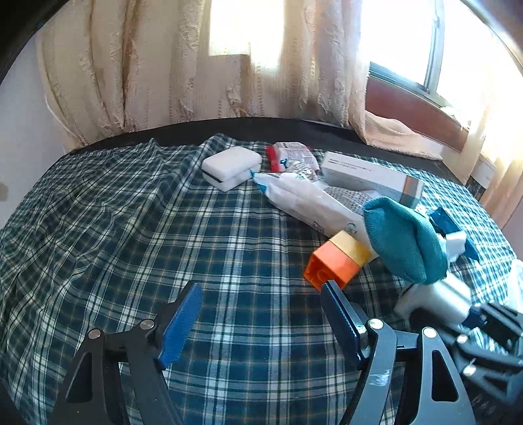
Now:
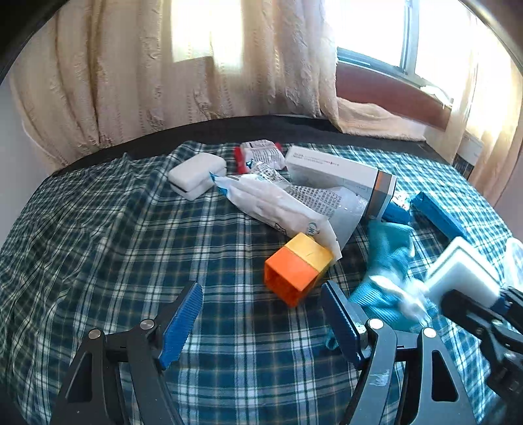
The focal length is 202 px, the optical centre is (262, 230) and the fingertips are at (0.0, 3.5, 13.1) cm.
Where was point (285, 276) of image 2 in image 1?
[331, 269]
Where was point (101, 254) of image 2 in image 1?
[128, 234]
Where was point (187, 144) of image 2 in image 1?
[219, 137]
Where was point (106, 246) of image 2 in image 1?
[133, 227]
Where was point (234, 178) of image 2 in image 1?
[272, 175]
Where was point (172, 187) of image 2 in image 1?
[205, 176]
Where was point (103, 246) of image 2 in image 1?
[130, 226]
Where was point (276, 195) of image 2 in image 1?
[316, 194]
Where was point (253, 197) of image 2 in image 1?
[292, 195]
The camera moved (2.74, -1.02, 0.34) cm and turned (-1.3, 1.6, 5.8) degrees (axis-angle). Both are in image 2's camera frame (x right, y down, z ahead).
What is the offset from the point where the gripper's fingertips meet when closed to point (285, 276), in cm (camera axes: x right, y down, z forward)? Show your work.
Match in image 1: (331, 269)
Lens distortion: too large to triangulate
Depth by eye ≈ 11.8 cm
Right of the camera = (x - centre x) × depth / focal length = (285 - 262) × 11.8 / 202 = 1.3 cm
Down from the camera = (y - centre y) × depth / focal length = (276 - 230) × 11.8 / 202 = 2.7 cm
From the fingertips = (right, down, depth) - fingertips = (1.3, 2.7, 11.8) - (0.0, 3.5, 13.1) = (1.3, -0.8, -1.3) cm
Would closing now pinch that exact spot? maybe
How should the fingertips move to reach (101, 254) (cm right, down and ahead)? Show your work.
Match in image 1: (128, 234)
Lens distortion: too large to triangulate
Depth by eye ≈ 14.2 cm
Right of the camera ≈ -14.9 cm
Down from the camera ≈ 2.2 cm
From the fingertips = (right, down, depth) - fingertips = (-14.9, 2.2, 14.2) - (0.0, 3.5, 13.1) = (-14.9, -1.3, 1.1) cm
Would closing now pinch that exact spot? no
